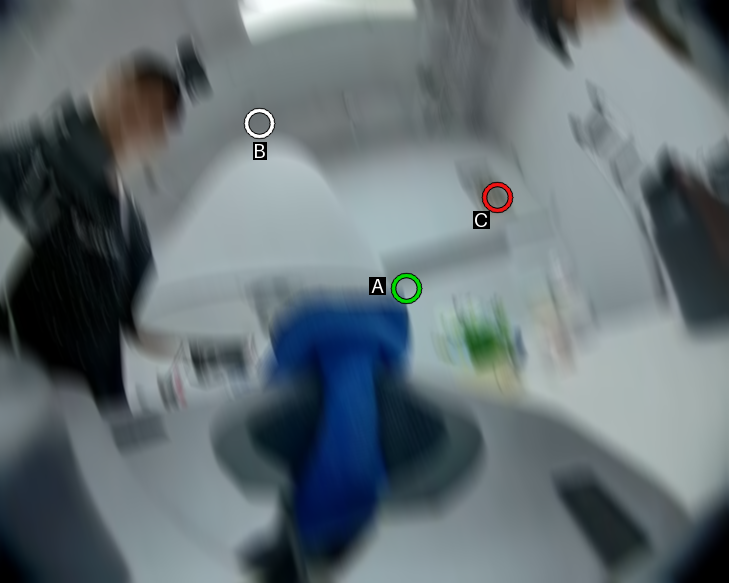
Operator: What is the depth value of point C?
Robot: It's roughly 1.63m from the lens.
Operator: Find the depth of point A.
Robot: The camera is 1.60m from point A.
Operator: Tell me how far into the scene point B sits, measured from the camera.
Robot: Point B sits about 1.50m away.
